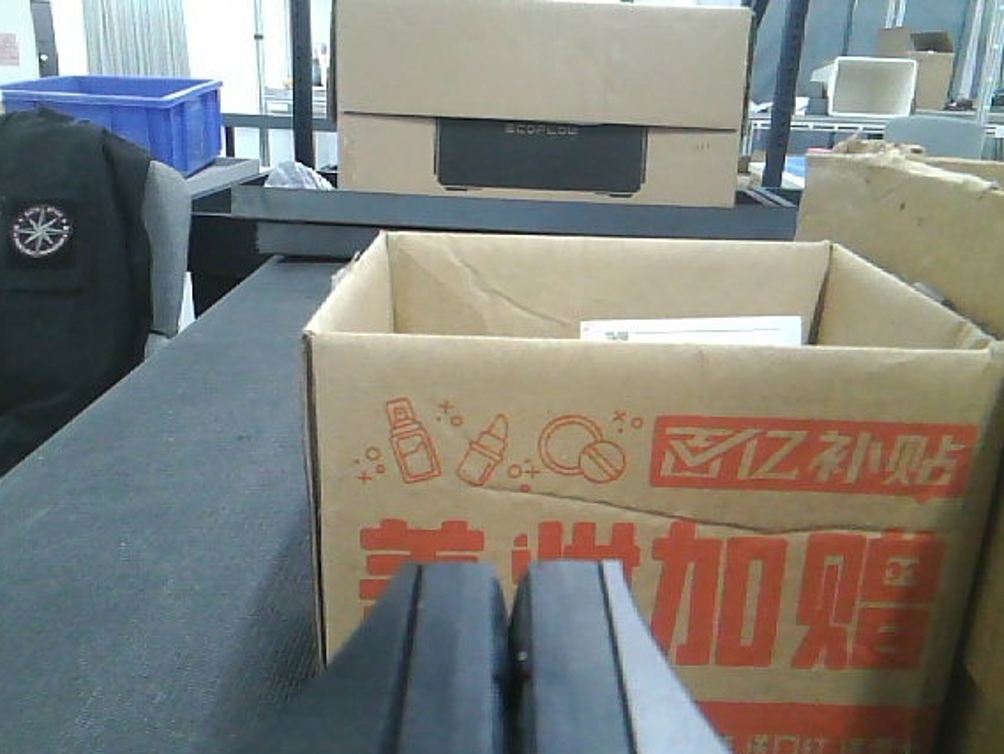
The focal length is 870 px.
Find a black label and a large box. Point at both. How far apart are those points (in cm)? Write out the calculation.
Black label: at (542, 159), depth: about 107.0 cm
Large box: at (955, 437), depth: about 26.7 cm
Offset across the image: about 28.8 cm
Depth offset = 107.0 - 26.7 = 80.3 cm
Total distance = sqrt(offset across the image^2 + depth offset^2) = sqrt(28.8^2 + 80.3^2) = 85.3 cm
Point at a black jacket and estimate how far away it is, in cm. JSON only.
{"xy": [36, 285], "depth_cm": 111.7}
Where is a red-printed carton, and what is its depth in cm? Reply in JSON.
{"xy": [657, 516], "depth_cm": 27.6}
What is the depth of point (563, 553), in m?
0.287
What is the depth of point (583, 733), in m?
0.072
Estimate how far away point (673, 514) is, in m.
0.274
